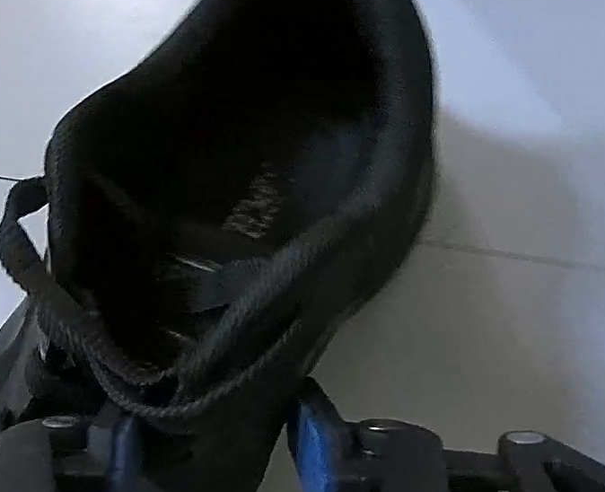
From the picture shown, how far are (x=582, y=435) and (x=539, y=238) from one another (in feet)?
0.258

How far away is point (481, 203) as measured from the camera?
0.261m

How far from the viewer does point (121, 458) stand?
0.098 m

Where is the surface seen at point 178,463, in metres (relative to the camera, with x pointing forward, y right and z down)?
(0.119, -0.023, 0.041)

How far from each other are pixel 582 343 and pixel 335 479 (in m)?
0.172

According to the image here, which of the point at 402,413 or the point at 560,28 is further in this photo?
the point at 560,28

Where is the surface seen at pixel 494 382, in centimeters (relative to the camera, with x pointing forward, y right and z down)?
(23.2, 7.0, 4.9)

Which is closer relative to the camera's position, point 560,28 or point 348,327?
point 348,327

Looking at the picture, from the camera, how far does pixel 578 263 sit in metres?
0.250

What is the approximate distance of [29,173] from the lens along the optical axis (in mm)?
272

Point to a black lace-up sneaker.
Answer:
[257, 201]

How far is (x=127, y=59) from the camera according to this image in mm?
295

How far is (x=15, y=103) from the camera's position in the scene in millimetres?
288

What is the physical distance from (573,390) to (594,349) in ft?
0.061

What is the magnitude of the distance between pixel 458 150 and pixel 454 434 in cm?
11.5

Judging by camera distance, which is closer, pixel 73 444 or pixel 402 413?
pixel 73 444

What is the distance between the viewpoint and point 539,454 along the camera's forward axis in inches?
3.60

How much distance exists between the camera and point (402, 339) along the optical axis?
0.239m
